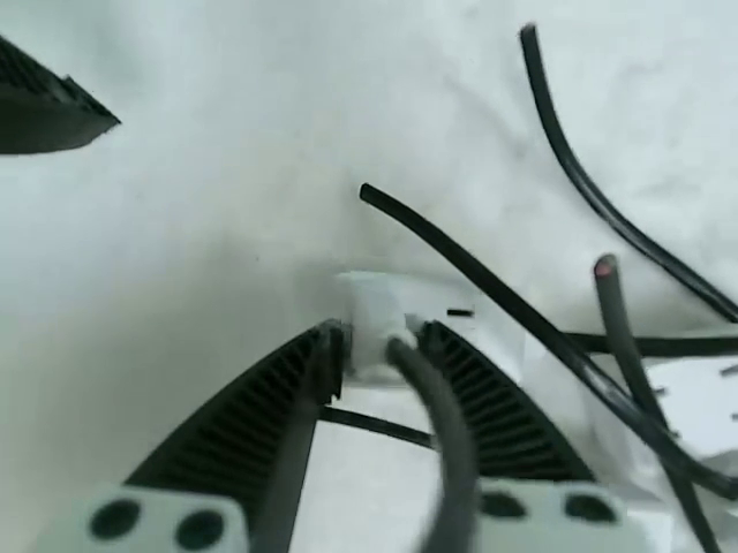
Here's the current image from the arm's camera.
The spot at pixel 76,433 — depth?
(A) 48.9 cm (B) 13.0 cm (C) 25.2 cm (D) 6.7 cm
B
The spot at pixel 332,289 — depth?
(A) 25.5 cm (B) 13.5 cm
B
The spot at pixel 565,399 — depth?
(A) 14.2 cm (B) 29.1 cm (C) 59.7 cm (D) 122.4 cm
A
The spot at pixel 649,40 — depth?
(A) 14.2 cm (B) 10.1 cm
A
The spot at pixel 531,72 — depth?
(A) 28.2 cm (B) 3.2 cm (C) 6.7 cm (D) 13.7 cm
D
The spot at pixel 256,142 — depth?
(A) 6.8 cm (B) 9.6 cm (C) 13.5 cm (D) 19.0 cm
C
